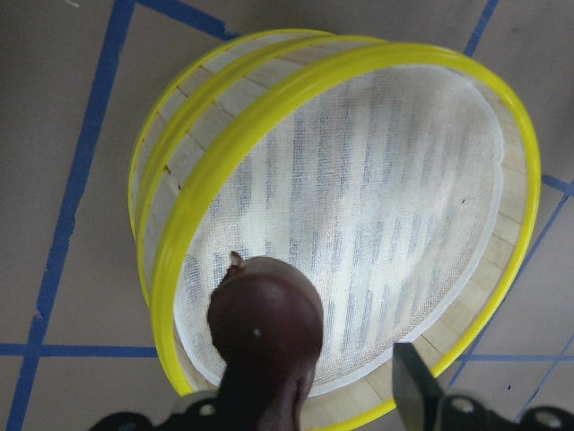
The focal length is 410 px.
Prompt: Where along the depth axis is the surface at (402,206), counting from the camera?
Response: Roughly 24.9 cm from the viewpoint.

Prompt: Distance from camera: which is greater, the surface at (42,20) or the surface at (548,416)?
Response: That would be the surface at (42,20).

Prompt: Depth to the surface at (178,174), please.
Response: About 17.4 cm.

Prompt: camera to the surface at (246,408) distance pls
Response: Maybe 11.2 cm.

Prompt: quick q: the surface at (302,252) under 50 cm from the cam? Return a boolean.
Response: True

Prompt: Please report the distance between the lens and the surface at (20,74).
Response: 21.4 cm.

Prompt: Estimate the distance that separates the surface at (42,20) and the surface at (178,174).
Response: The distance is about 11.9 cm.

